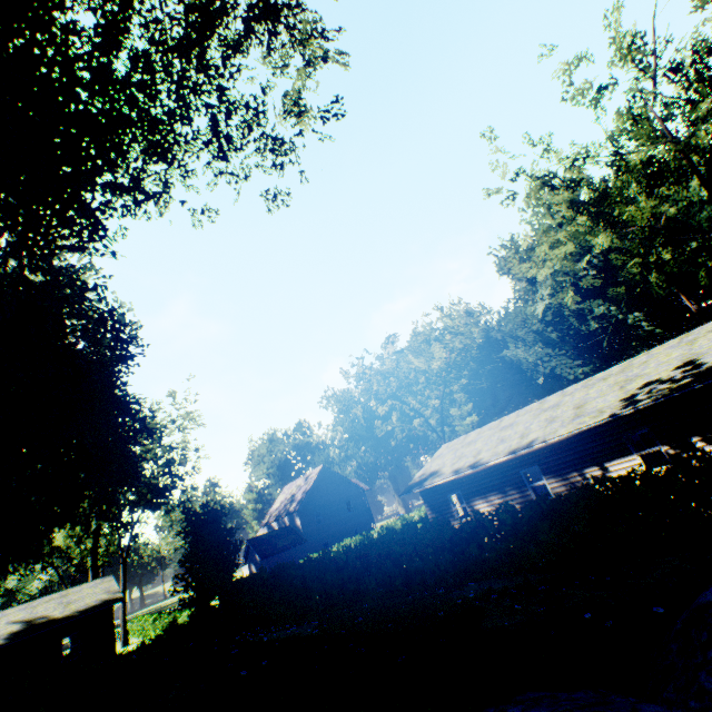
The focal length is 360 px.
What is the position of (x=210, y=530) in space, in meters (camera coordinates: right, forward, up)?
(-8.94, 21.92, -10.72)

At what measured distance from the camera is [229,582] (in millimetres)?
21531

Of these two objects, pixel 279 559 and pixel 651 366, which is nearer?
pixel 651 366

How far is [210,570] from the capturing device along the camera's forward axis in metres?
20.4

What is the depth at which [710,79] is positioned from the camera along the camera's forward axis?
20.1 meters

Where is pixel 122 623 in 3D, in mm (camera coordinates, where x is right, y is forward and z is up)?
(-25410, 38812, -29170)

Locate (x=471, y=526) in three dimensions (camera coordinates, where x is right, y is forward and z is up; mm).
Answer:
(3217, 9945, -4771)

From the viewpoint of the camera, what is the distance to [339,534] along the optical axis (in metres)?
44.4

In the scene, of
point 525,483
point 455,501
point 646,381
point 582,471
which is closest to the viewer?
point 646,381

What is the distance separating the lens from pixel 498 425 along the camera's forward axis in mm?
23047

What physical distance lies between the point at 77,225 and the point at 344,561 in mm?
17678

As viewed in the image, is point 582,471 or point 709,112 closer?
point 582,471

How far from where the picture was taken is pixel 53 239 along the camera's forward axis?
14.6 meters

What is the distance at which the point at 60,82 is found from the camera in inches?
410

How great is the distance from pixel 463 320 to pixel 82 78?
2585 inches

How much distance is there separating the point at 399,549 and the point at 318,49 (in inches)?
717

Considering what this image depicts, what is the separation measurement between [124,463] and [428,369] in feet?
94.0

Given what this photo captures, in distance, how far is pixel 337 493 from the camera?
155 ft

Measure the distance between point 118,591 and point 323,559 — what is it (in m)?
22.4

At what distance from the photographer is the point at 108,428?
63.2 ft

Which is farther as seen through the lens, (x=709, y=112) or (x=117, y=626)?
(x=117, y=626)

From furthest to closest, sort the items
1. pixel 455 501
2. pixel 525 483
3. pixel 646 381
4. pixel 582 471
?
pixel 455 501 > pixel 525 483 > pixel 582 471 > pixel 646 381

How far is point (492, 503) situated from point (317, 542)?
29.4 meters
